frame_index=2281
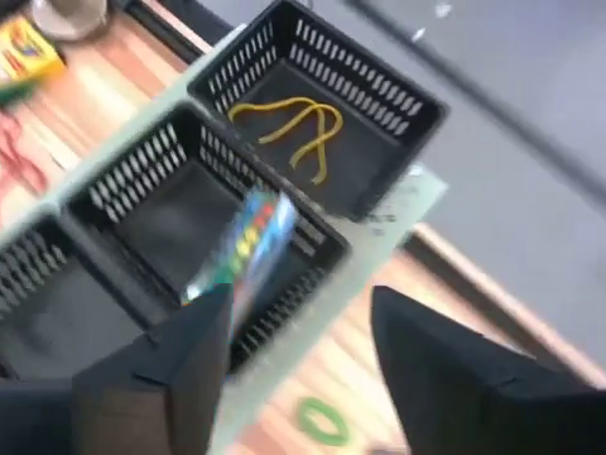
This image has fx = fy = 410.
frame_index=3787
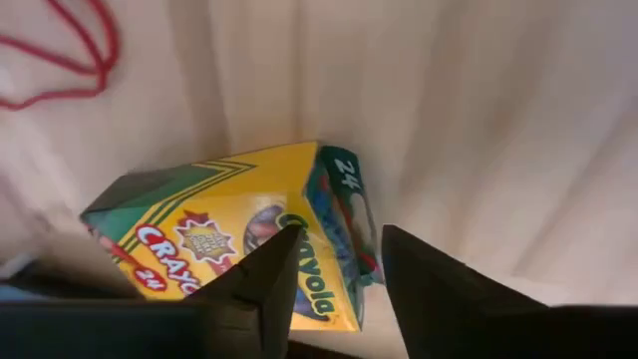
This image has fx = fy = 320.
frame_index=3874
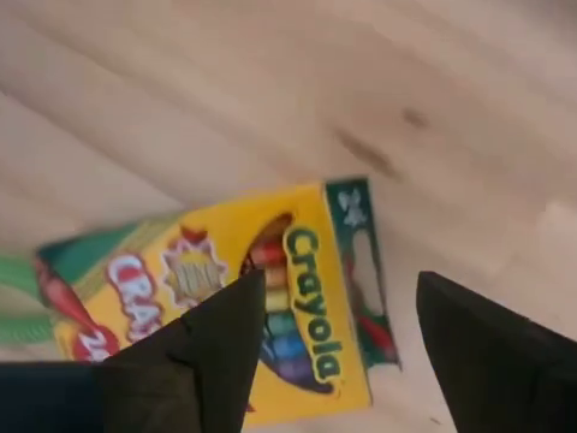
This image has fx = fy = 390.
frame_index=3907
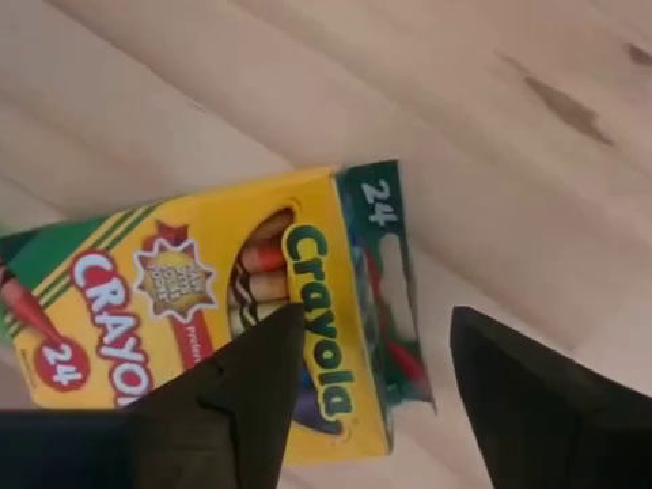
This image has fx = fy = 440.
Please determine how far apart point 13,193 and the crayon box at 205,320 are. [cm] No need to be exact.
Just about 8 centimeters.
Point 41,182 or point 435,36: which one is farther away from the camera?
That would be point 41,182.
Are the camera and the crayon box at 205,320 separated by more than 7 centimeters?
yes
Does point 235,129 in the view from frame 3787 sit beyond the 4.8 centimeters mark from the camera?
yes
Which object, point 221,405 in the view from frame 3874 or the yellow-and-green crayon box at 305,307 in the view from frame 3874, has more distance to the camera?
The yellow-and-green crayon box at 305,307 in the view from frame 3874 is the more distant one.
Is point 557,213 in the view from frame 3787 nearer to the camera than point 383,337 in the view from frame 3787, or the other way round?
Point 557,213 in the view from frame 3787 is closer.
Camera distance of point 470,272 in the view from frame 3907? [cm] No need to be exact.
12 centimeters, roughly.
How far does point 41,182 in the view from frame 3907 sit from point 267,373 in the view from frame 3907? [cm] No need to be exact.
About 11 centimeters.
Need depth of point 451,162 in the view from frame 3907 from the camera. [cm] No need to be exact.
I'd say 11 centimeters.
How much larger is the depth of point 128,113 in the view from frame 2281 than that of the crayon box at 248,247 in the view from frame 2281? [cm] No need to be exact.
Approximately 28 centimeters.
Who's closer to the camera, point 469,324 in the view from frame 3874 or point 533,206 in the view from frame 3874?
That's point 469,324 in the view from frame 3874.
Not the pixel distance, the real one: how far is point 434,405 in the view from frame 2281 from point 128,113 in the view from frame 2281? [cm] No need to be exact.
50 centimeters
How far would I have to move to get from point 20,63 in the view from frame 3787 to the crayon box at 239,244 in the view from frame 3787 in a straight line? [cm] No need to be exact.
That's roughly 10 centimeters.
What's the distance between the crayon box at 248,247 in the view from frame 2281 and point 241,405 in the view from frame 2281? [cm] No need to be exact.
Roughly 13 centimeters.
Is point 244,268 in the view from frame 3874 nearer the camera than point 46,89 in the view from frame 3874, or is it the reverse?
That's point 244,268 in the view from frame 3874.
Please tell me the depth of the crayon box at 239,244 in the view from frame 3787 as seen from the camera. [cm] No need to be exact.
I'd estimate 11 centimeters.
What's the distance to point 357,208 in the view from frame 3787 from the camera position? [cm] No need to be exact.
About 11 centimeters.
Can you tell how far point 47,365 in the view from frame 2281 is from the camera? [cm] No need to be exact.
I'd estimate 26 centimeters.
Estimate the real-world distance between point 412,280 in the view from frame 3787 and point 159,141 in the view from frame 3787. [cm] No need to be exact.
approx 10 centimeters
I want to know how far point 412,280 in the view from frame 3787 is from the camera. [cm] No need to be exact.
The camera is 8 centimeters from point 412,280 in the view from frame 3787.
